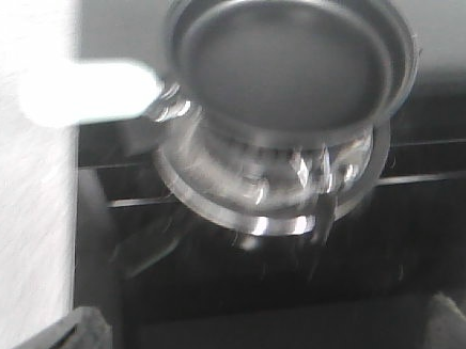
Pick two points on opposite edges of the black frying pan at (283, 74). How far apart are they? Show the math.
True span ≈ 15.3 cm
Edges: (172, 74), (415, 74)
Span in the image = 415 − 172 = 243 px
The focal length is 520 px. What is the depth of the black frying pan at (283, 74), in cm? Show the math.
Depth = focal length × true span / span in the image = 520 × 15.3 / 243 = 32.7 cm
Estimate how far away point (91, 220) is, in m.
0.361
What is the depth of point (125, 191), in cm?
37.4
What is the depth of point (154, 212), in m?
0.368
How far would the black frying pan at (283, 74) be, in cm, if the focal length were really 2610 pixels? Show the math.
Depth = focal length × true span / span in the image = 2610 × 15.3 / 243 = 164.3 cm
